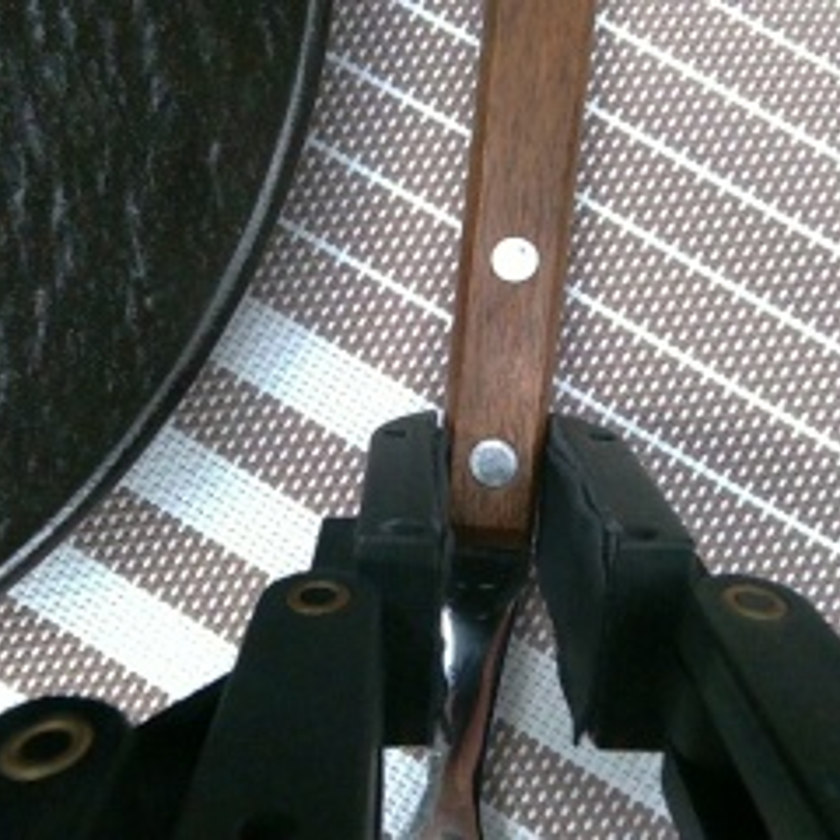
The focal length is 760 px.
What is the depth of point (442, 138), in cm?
11.7
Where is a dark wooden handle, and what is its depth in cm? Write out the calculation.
Location: (502, 393)
Edges: (461, 263), (565, 275)
Apparent size = sqrt((565 - 461)^2 + (275 - 263)^2) = 105 px
True size ≈ 1.2 cm
Distance from the camera = focal length * true size / apparent size = 760 * 1.2 / 105 = 8.7 cm
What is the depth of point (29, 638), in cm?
11.4
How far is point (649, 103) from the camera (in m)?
0.117
